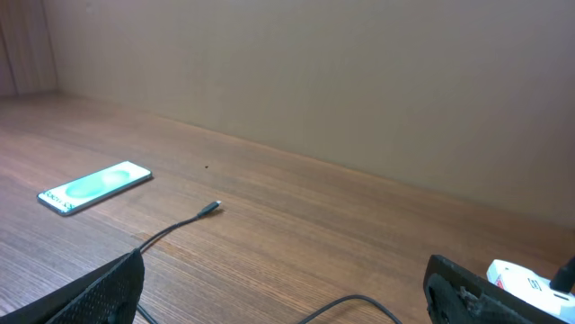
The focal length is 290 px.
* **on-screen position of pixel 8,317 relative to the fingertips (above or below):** below
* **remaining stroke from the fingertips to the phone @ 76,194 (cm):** 28.4
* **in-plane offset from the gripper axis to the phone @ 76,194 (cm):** left: 30.1, down: 14.5
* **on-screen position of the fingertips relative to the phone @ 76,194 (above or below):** below
